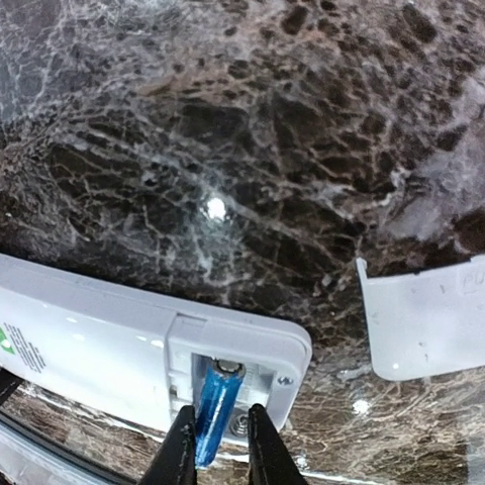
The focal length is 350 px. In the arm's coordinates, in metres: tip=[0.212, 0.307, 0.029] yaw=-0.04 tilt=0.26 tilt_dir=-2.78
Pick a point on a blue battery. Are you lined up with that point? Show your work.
Blue battery: at (224, 376)
Spot straight below the gripper: (234, 378)
Offset right in the image ≈ 0.001 m
Offset up in the image ≈ 0.022 m
Image right, in the arm's axes = (cos(yaw), sin(yaw)) = (cos(-0.04), sin(-0.04)) = (0.999, -0.040)
Image up, in the arm's axes = (-sin(yaw), cos(yaw)) = (0.040, 0.999)
Move = offset right × image right + offset up × image up = 0.001 × (0.999, -0.040) + 0.022 × (0.040, 0.999) = (0.002, 0.022) m
Target = tip + move = (0.212, 0.307) + (0.002, 0.022) = (0.214, 0.329) m
Length of the move = √(0.002² + 0.022²) = 0.022 m
Lined up (within 0.02 m)? 0.022 ≥ 0.02, so no
